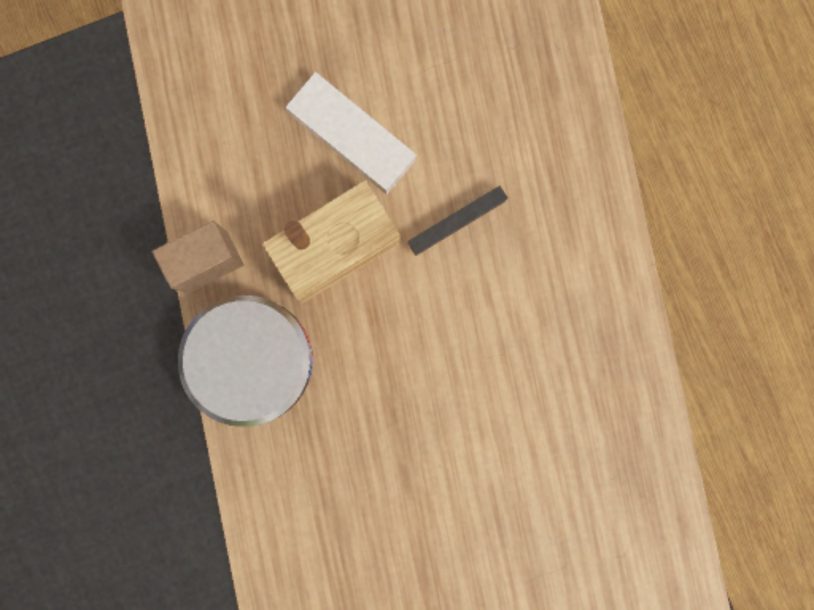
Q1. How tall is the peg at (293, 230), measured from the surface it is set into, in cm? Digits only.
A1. 5.6

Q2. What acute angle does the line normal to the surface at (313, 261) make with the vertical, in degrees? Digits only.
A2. 0

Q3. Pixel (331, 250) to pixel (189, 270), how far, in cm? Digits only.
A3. 8.9

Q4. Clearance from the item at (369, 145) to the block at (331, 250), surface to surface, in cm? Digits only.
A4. 0.7

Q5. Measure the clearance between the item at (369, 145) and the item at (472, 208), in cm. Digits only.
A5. 3.6

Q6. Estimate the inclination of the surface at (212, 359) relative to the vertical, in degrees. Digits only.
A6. 90

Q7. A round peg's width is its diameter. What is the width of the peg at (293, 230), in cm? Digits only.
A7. 1.1

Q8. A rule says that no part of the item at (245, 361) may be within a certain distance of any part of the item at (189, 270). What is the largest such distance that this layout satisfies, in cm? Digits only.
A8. 1.7

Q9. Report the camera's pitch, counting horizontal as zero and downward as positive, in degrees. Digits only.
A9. 87

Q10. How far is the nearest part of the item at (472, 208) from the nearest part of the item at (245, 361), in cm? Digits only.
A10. 9.0

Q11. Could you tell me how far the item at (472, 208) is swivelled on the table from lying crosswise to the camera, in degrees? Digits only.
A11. 31

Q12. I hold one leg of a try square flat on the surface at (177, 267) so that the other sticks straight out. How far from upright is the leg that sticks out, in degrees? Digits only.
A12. 0

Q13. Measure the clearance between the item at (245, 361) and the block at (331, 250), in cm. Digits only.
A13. 1.0

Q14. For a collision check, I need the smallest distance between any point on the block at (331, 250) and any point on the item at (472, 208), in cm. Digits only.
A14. 0.6

